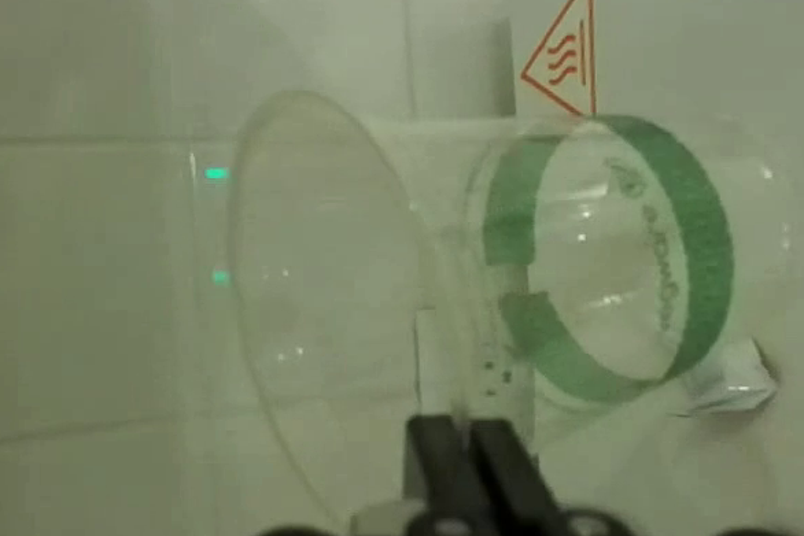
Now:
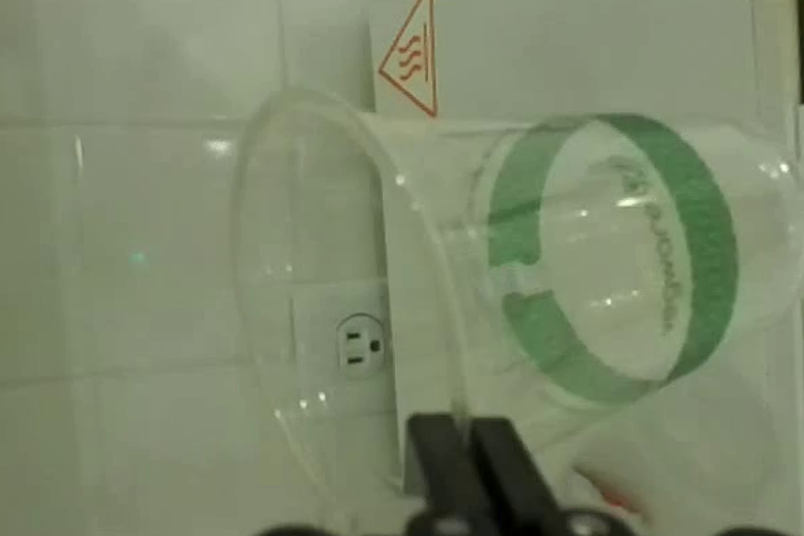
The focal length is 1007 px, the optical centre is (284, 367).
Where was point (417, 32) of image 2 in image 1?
[572, 30]
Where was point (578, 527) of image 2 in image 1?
on the gripper
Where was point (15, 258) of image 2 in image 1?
[124, 286]
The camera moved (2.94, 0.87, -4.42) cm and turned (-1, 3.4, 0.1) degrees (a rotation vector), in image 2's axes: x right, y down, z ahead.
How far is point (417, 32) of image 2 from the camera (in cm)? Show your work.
Same point in image 1: (572, 30)
Lens distortion: small
Without the rotation = (572, 30) rotated by (1, -3.4, -0.1) degrees = (509, 15)
Parallax in x = 509 - 417 = 92 px
Pixels from centre = 509 - 284 = 225 px
Depth = (focal length × move right - pixels from centre × move ahead) / parallax = (1007 × 2.94 - 225 × (-4.42)) / 92 = (2960.58 - (-994.5)) / 92 = 3955.08 / 92 = 43.0 cm
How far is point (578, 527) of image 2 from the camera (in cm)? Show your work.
Same point in image 1: it moves with the camera, so can't triangulate
Depth by eye ≈ 12.8 cm
